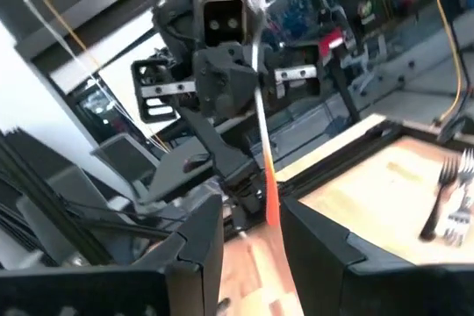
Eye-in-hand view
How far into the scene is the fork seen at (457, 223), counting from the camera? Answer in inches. About 14.6 in.
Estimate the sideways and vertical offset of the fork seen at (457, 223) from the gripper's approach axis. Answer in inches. Right by 11.3 in; down by 6.2 in.
